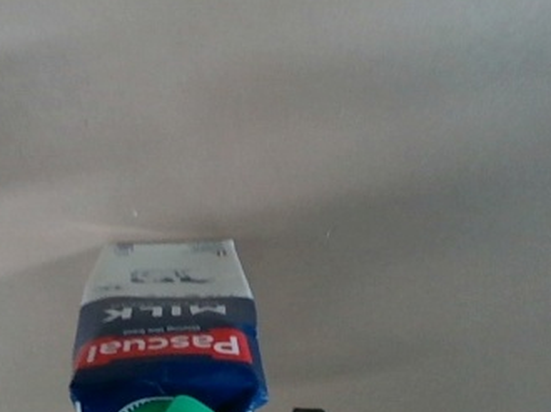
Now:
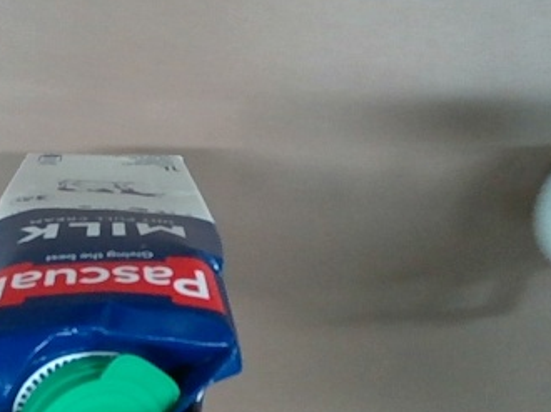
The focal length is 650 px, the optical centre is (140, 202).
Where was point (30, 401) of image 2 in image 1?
moved
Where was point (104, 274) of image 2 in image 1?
moved
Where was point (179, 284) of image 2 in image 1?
moved
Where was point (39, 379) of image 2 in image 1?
moved
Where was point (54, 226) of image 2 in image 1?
moved
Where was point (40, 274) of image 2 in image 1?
moved
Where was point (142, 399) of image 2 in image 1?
moved
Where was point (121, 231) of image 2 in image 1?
moved
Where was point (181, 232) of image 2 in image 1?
moved
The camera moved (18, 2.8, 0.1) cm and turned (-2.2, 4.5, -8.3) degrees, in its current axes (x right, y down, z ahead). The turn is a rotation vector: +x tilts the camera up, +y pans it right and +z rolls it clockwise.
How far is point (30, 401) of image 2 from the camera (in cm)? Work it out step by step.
In image 1: it moved, so can't triangulate
Estimated depth ≈ 12.2 cm
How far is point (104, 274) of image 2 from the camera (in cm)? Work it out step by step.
In image 1: it moved, so can't triangulate
Estimated depth ≈ 14.1 cm
